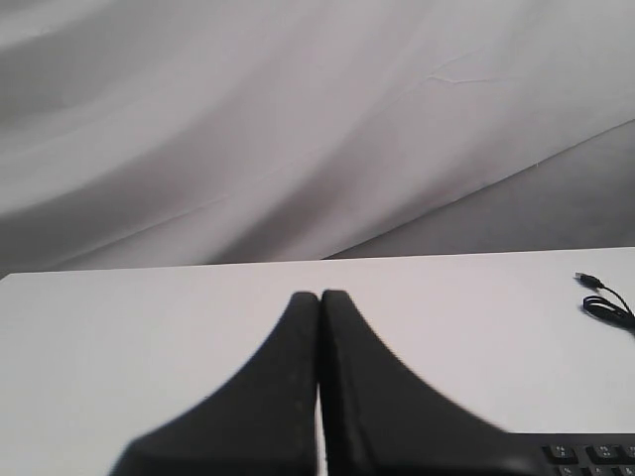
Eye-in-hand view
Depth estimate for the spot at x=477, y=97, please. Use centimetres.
Roughly 65 centimetres from the viewpoint.
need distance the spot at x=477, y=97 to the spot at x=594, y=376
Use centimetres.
My estimate is 40 centimetres.
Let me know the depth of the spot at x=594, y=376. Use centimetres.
The depth is 35 centimetres.
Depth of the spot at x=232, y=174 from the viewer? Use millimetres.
Looks like 706 millimetres.
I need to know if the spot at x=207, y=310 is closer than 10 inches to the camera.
no
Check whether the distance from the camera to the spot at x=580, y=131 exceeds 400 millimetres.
yes
